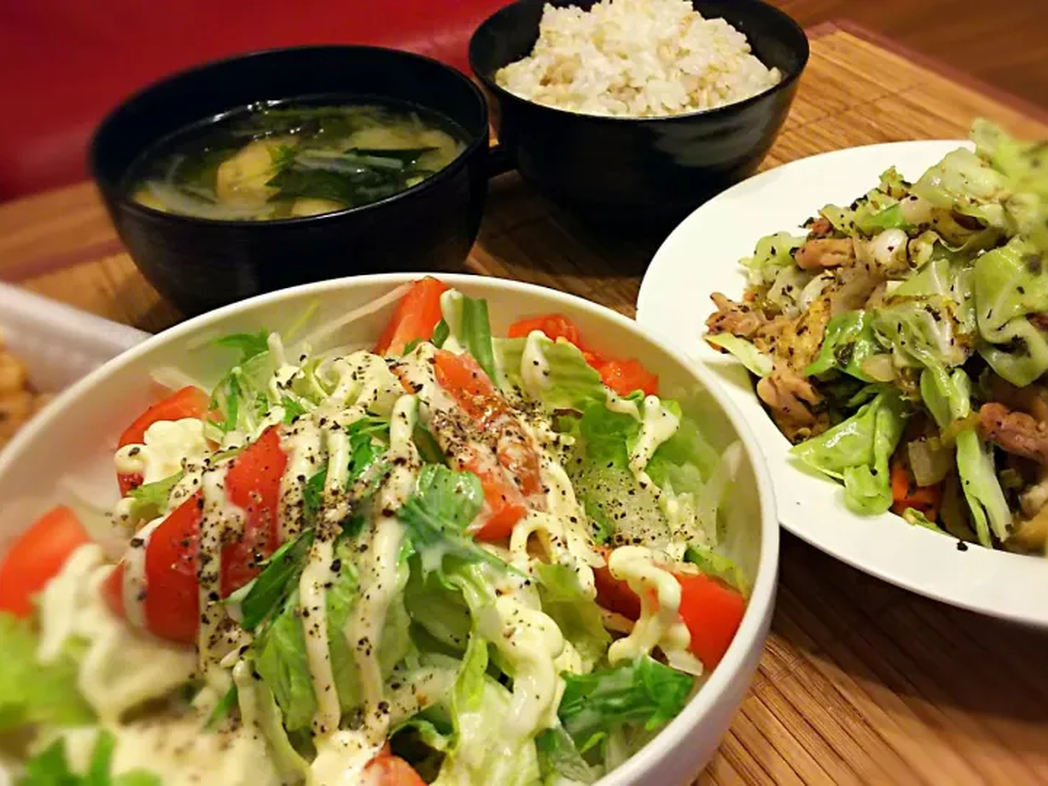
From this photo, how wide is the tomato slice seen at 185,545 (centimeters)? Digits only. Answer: 2.1
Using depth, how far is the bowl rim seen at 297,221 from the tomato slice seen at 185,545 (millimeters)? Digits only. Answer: 142
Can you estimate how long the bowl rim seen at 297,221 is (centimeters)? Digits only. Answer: 11.2
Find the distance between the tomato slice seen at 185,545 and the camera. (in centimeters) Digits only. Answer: 28.3
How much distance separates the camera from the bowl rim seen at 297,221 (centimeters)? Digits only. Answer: 40.1
